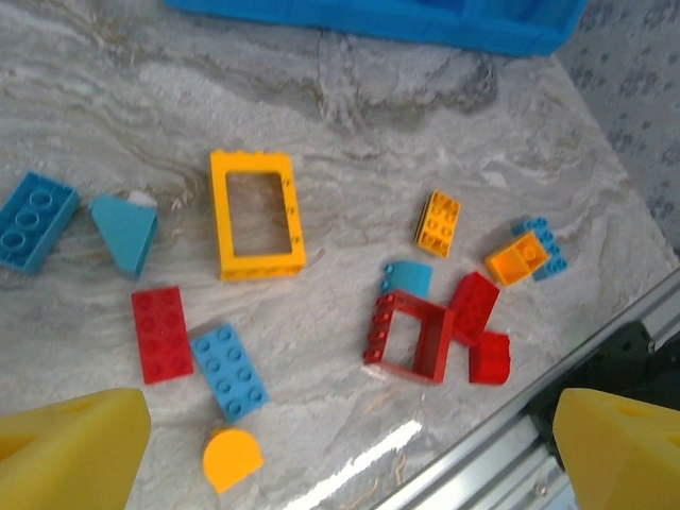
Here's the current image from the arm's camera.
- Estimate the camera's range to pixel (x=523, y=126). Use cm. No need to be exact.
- 51 centimeters.
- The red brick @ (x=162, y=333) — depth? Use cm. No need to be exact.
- 28 centimeters.
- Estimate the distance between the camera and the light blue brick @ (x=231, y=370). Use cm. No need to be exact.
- 29 centimeters.
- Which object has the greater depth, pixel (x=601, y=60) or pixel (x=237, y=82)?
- Pixel (x=601, y=60).
